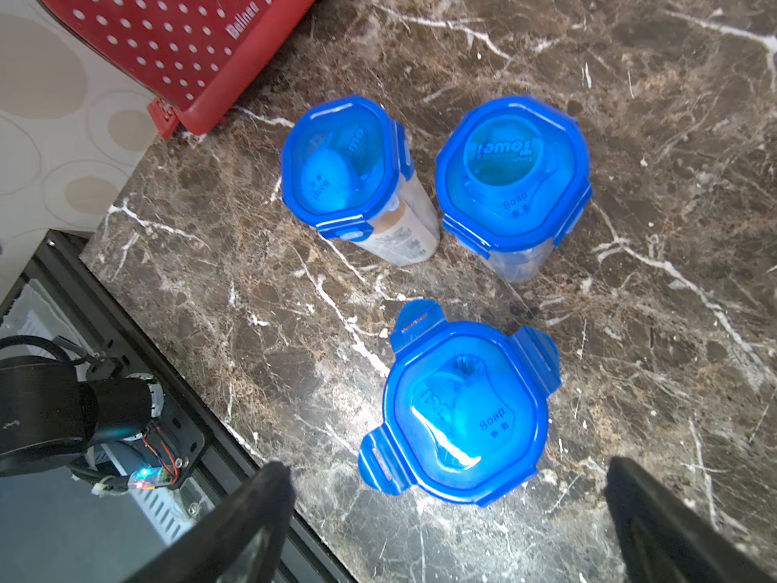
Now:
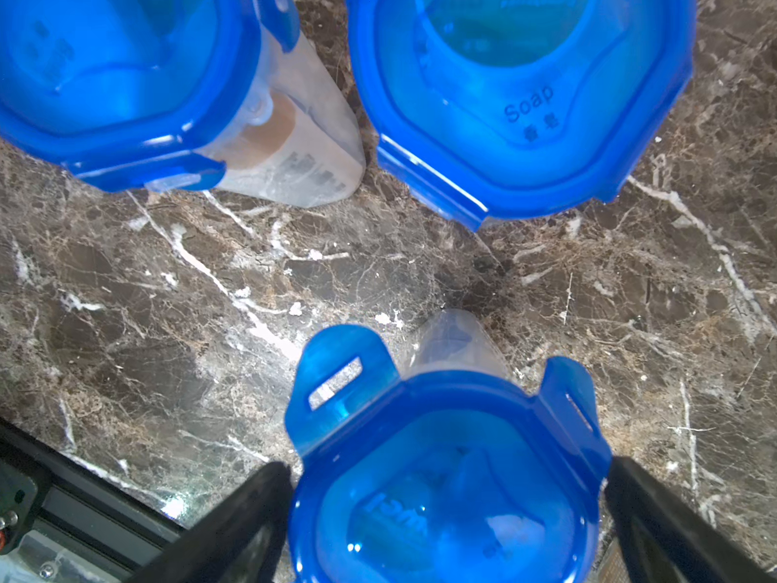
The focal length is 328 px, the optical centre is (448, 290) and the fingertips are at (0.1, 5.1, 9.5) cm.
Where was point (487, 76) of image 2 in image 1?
[493, 189]
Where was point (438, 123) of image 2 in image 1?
[471, 209]
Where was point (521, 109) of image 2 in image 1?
[511, 202]
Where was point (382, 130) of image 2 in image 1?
[445, 212]
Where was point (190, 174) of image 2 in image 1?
[359, 232]
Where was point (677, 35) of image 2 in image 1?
[580, 168]
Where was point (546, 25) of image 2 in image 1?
[520, 167]
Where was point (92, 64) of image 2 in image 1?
[334, 188]
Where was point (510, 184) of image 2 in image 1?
[502, 234]
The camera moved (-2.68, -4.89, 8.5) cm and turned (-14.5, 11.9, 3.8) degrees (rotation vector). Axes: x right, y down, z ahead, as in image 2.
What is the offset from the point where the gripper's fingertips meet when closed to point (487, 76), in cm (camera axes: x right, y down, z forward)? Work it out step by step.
Match in image 1: (493, 189)
Lens distortion: small
Corrected for the turn = (493, 189) rotated by (14.5, -11.9, -3.8) degrees = (415, 88)
Shift in x = 415 − 487 = -72 px
Pixels from centre = 415 − 448 = -33 px
Depth = (focal length × move right − pixels from centre × move ahead) / shift = (328 × (-2.68) − (-33) × 8.5) / (-72) = (-879.04 − (-280.5)) / (-72) = -598.54 / (-72) = 8.3 cm
Right of the camera ≈ 1.0 cm
Down from the camera ≈ -5.1 cm
Offset = (right, down, depth) − fingertips = (1.0, -5.1, 8.3) − (0.1, 5.1, 9.5) = (0.9, -10.2, -1.2) cm
Between the fingers? no
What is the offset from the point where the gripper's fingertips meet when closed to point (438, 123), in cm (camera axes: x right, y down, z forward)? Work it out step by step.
Match in image 1: (471, 209)
Lens distortion: small
Corrected for the turn = (471, 209) rotated by (14.5, -11.9, -3.8) degrees = (392, 112)
Shift in x = 392 − 438 = -46 px
Pixels from centre = 392 − 448 = -56 px
Depth = (focal length × move right − pixels from centre × move ahead) / shift = (328 × (-2.68) − (-56) × 8.5) / (-46) = (-879.04 − (-476)) / (-46) = -403.04 / (-46) = 8.8 cm
Right of the camera ≈ -0.3 cm
Down from the camera ≈ -4.2 cm
Offset = (right, down, depth) − fingertips = (-0.3, -4.2, 8.8) − (0.1, 5.1, 9.5) = (-0.4, -9.3, -0.7) cm
Between the fingers? no
